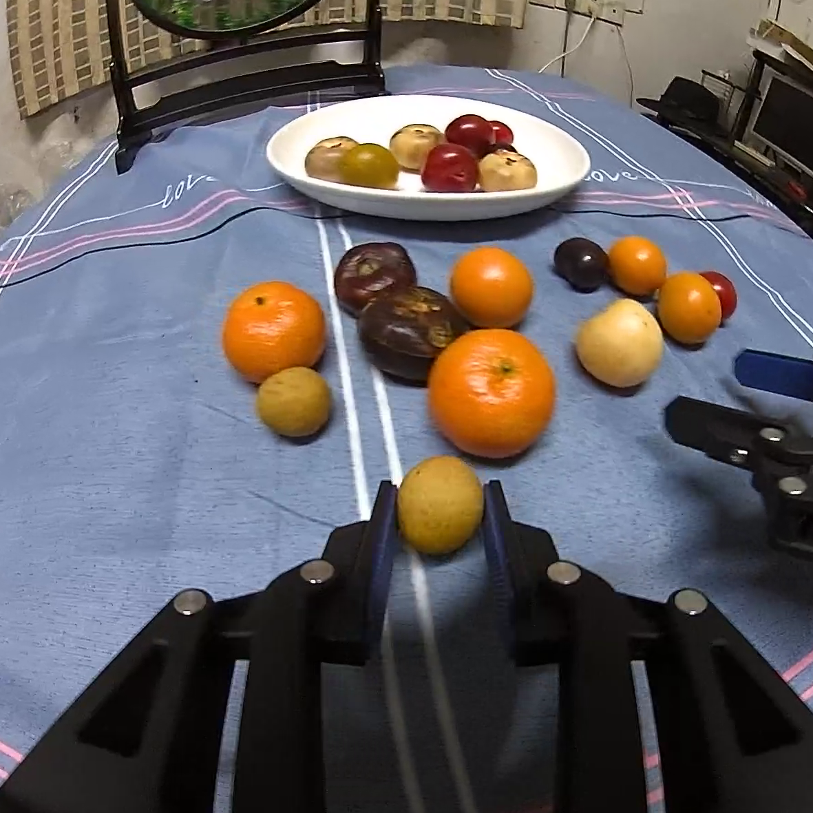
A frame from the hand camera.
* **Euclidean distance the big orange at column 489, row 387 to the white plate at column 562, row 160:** 27.3 centimetres
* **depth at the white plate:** 31.0 centimetres
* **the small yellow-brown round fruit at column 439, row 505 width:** 2.3 centimetres
